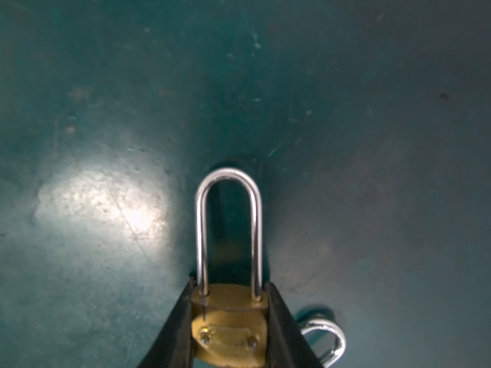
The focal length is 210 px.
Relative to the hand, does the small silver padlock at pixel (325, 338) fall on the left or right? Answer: Right, as far as I can tell.
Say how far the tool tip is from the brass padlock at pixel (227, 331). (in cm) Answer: Distance is 1.7 cm.
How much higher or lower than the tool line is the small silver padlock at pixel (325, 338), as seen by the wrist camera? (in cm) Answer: A correction of 3.5 cm down.
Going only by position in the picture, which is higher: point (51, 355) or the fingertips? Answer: In the picture, the fingertips appear higher than point (51, 355).
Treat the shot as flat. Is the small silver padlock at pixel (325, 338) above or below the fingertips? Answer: The small silver padlock at pixel (325, 338) appears below the fingertips in the shot.
